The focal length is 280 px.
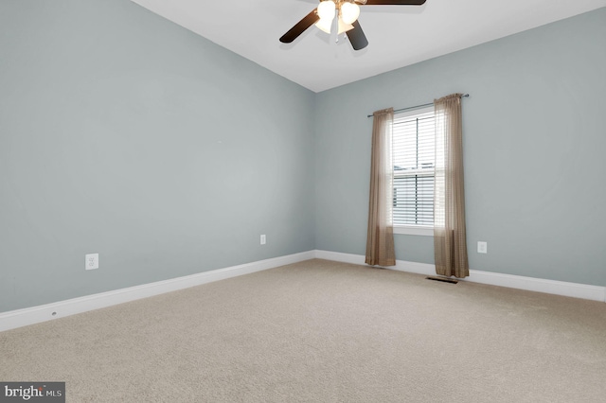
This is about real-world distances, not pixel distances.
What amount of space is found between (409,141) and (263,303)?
2.67 meters

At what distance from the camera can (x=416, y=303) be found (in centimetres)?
241

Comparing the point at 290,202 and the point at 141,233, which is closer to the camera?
the point at 141,233

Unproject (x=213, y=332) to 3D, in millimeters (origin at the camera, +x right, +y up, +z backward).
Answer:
(-575, -843, -1817)

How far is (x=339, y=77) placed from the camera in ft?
13.0

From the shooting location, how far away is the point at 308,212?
173 inches

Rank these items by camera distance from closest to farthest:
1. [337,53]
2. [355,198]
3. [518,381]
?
[518,381] → [337,53] → [355,198]

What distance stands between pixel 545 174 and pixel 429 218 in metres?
1.18

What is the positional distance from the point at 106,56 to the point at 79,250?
5.18ft

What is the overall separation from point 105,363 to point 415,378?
1.54 meters

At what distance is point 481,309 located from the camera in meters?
2.26

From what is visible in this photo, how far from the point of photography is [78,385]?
4.15 feet

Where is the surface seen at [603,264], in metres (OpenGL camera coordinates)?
(2.65, -0.56, -2.49)

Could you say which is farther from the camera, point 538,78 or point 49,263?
point 538,78

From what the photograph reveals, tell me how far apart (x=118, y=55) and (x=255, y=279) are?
2.47 meters

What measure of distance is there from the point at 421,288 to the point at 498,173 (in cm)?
146

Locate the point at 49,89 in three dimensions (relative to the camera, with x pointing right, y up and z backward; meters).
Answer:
(-1.83, 0.81, -2.05)

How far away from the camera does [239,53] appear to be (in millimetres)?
3371

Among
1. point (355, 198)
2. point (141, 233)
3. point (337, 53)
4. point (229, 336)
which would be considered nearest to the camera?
point (229, 336)

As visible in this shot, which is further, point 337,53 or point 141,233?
point 337,53

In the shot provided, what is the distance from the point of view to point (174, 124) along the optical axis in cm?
278

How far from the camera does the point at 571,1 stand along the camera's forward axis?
8.06 ft

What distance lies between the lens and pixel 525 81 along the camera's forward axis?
286 cm
